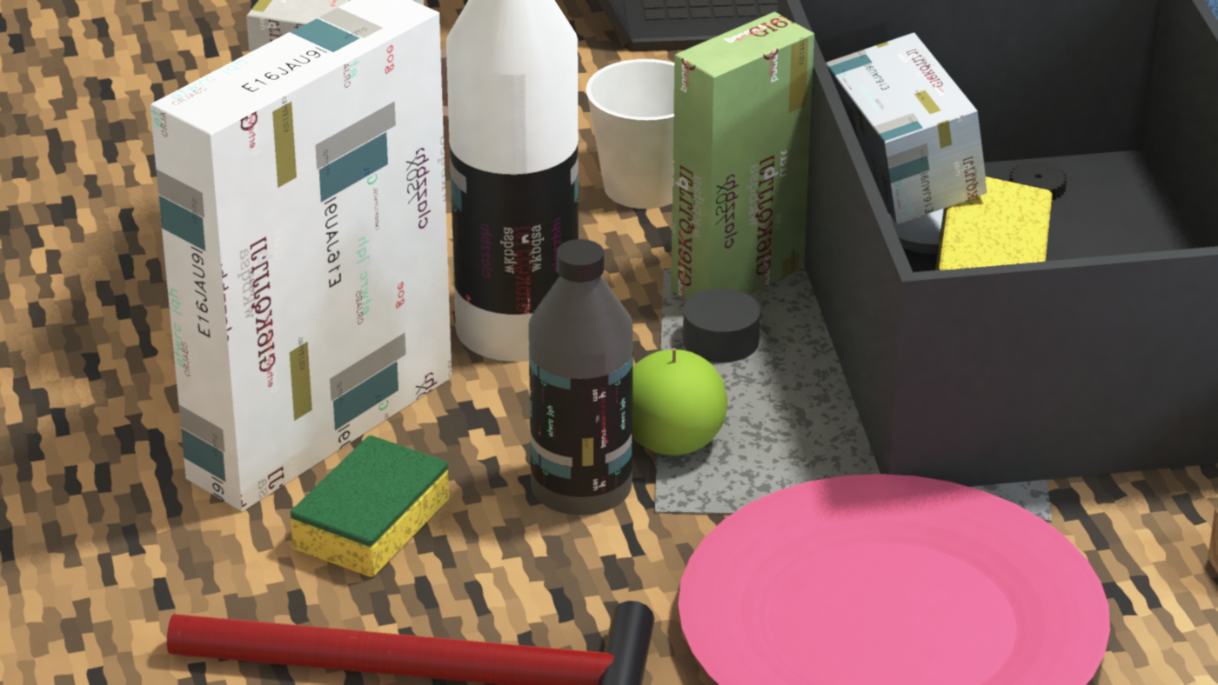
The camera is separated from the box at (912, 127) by 2.21 metres.
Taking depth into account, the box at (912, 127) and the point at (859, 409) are 0.21 metres apart.
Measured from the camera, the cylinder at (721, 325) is 2.20 metres away.
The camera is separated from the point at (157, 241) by 2.33 metres.
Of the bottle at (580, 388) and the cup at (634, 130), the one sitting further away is the cup.
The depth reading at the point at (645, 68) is 2.38 metres.
